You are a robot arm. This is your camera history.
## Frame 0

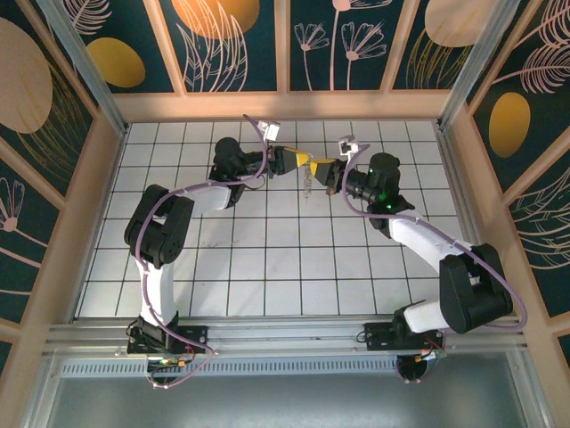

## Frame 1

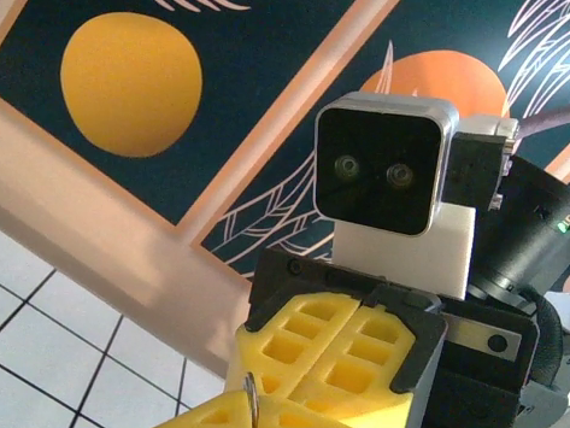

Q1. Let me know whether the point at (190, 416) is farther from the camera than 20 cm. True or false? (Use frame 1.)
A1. False.

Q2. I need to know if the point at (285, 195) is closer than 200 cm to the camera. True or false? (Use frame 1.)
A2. True.

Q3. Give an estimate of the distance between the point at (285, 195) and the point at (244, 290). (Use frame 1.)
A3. 15.1 cm.

